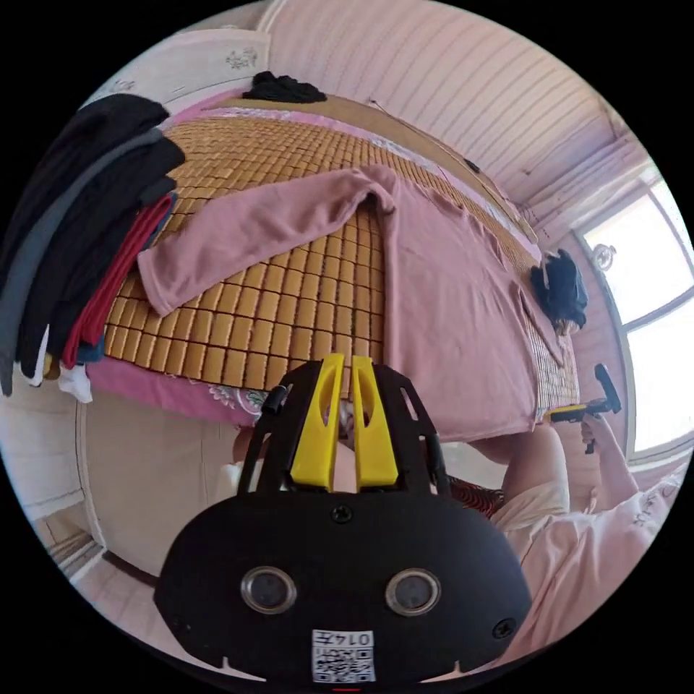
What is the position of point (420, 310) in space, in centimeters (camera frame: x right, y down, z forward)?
(12.8, -8.0, 35.0)

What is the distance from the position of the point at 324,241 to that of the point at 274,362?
0.714 feet

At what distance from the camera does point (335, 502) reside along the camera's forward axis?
4.9cm

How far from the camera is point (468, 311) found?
407 millimetres

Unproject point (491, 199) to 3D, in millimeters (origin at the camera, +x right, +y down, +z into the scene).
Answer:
(958, -1044, 920)

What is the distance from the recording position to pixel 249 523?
41mm

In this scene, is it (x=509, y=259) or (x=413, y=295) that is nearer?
(x=413, y=295)

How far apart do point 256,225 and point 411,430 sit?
348 mm

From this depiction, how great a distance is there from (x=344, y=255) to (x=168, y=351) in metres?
0.297

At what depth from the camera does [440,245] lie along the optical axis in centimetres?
44.0

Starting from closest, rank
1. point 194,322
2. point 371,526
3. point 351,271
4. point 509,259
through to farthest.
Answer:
point 371,526 < point 194,322 < point 351,271 < point 509,259

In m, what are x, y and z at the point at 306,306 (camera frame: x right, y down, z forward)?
(-0.059, -0.068, 0.274)

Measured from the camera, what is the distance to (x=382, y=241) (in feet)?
1.182

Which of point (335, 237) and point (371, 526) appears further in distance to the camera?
point (335, 237)

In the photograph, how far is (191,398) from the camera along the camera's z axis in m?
0.212

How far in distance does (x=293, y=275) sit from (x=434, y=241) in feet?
1.229

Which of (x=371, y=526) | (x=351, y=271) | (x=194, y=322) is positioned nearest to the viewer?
(x=371, y=526)

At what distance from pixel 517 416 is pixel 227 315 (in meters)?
0.647

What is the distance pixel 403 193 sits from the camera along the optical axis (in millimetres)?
455

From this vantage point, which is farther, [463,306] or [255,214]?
[463,306]

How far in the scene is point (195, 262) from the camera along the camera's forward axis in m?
0.214

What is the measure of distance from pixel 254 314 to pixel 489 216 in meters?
1.160

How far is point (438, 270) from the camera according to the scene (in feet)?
1.328
